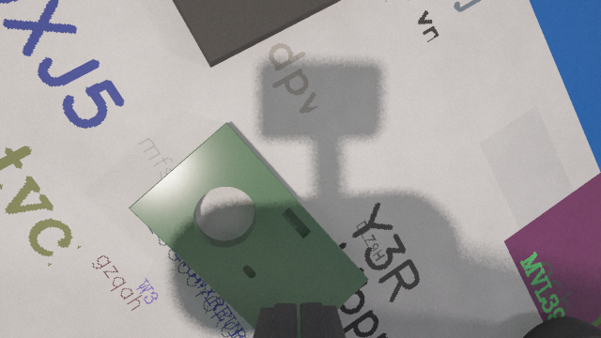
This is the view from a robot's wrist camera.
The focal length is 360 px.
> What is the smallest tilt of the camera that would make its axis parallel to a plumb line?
13 degrees
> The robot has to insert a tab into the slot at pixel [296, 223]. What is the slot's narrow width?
0.6 cm
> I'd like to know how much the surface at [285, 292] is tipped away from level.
0 degrees
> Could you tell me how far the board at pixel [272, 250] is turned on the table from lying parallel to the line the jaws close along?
50 degrees
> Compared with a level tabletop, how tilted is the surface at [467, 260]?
0 degrees
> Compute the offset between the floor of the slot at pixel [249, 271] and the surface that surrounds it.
0.3 cm
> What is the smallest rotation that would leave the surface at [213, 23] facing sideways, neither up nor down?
90 degrees
